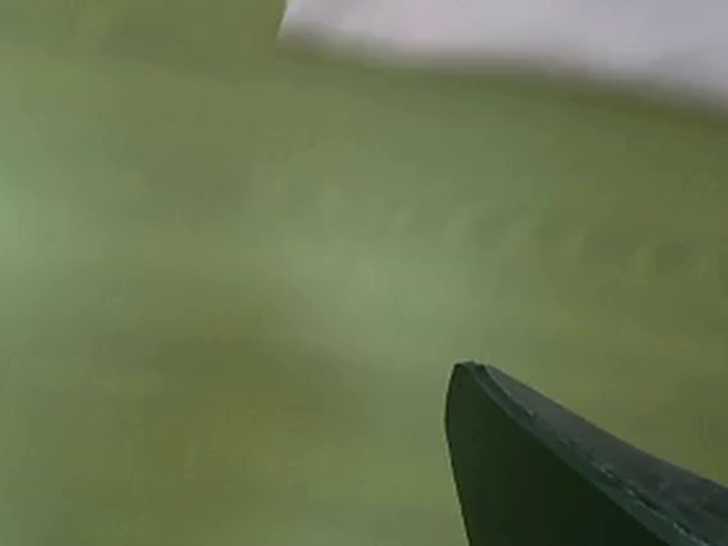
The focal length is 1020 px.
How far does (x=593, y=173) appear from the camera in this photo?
42.1 cm

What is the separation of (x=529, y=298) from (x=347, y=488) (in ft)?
0.340

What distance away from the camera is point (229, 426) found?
40.3 cm

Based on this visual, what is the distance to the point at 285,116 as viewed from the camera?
0.412 meters

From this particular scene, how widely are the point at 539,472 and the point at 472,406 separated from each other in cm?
2.7

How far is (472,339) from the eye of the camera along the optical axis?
413mm

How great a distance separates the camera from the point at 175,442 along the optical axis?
0.401 m

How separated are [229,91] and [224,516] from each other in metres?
0.171

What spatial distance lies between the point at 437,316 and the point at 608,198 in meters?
0.082

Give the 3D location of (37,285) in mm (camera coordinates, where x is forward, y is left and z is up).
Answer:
(400, 133, -5)

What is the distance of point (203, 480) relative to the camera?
15.79 inches

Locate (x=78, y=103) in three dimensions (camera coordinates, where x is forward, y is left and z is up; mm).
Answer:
(405, 117, 70)

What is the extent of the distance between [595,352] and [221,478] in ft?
0.508

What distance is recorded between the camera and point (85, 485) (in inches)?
15.62

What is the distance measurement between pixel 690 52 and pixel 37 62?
0.255 meters

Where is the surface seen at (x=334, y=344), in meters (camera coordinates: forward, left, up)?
(0.409, 0.012, -0.029)

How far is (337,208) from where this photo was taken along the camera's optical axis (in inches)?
16.20

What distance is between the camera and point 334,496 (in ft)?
1.330
